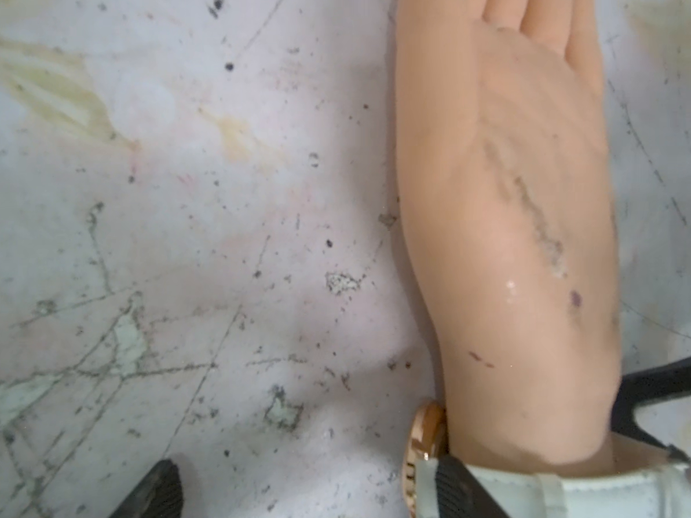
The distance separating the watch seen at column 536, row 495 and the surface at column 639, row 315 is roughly 13.3 cm.
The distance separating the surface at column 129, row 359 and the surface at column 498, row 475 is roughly 10.0 cm.
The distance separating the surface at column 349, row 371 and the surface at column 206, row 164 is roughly 6.8 cm.
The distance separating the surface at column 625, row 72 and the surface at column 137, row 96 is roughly 20.0 cm.
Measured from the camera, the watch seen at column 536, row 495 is 10.5 cm away.
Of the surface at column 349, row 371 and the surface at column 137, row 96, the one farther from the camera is the surface at column 349, row 371.
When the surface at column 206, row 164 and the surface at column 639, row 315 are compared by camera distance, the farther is the surface at column 639, row 315.
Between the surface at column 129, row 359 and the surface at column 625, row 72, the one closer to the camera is the surface at column 129, row 359.
